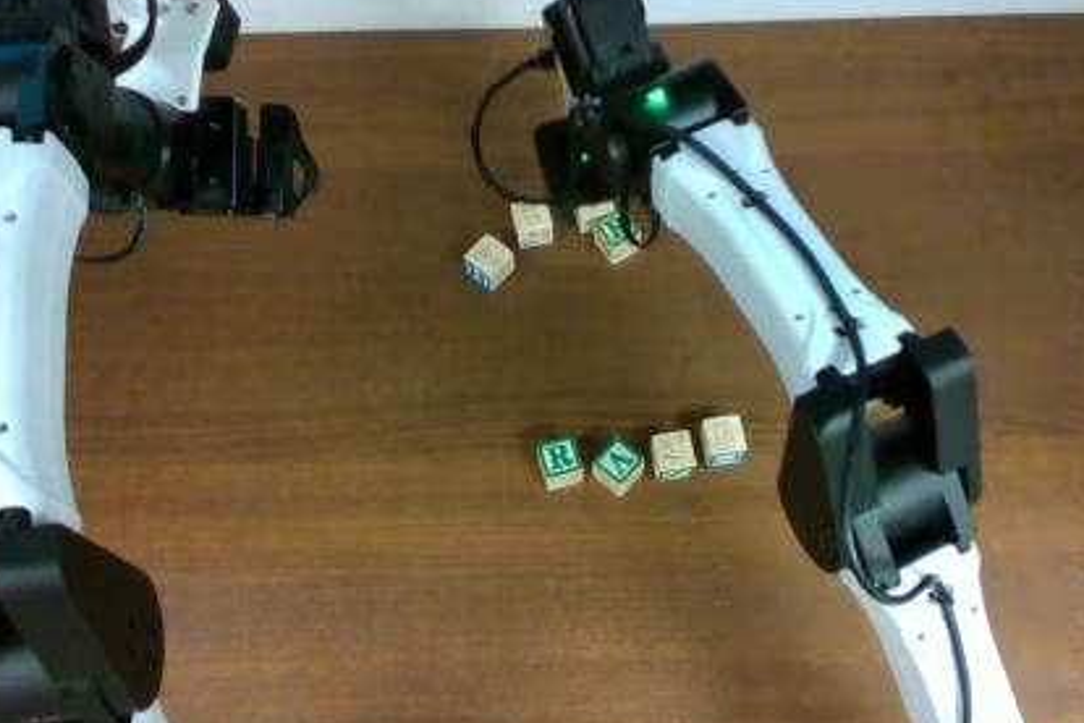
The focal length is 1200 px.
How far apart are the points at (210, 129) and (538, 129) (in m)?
0.255
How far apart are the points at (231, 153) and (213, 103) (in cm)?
3.1
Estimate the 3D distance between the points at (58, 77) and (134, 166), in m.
0.114
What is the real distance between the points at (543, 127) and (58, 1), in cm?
36.2
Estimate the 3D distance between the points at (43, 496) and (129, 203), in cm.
29.2
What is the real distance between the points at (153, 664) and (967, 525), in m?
0.413
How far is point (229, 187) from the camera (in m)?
0.687
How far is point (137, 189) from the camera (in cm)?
66.3
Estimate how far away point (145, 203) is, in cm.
70.3
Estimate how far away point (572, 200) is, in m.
0.871
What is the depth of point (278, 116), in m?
0.707
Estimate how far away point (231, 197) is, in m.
0.687
